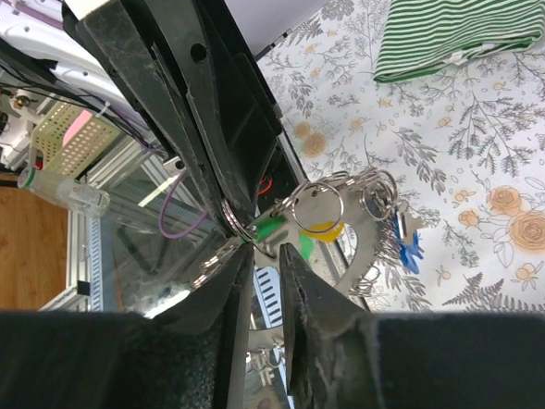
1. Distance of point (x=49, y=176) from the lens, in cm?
Around 70.7 centimeters.
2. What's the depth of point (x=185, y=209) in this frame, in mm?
Roughly 647 millimeters.
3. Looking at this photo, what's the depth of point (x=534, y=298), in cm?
I'd say 33.1 centimeters.
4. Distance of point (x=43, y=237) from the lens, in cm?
I'd estimate 201.2 centimeters.
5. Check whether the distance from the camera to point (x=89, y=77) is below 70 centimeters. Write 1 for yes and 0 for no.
1
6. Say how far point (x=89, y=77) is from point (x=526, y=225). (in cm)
~50.0 centimeters
